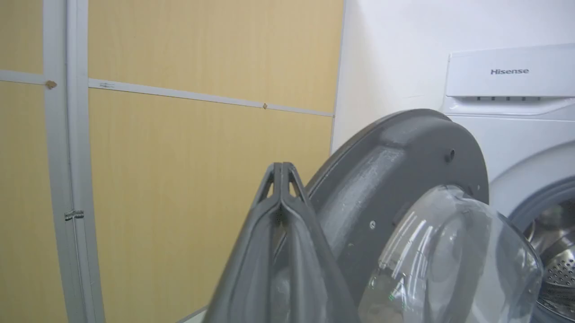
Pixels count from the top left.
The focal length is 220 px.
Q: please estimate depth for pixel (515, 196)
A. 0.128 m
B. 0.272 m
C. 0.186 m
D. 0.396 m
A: D. 0.396 m
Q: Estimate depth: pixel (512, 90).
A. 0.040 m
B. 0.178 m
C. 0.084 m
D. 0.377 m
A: D. 0.377 m
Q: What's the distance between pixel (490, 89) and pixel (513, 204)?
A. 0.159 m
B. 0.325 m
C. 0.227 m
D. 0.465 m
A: C. 0.227 m
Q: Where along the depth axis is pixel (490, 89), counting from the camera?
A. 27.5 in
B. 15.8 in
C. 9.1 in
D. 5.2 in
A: B. 15.8 in
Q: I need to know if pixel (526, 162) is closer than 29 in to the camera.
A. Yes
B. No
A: A. Yes
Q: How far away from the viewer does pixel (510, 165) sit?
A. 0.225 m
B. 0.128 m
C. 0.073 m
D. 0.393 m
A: D. 0.393 m
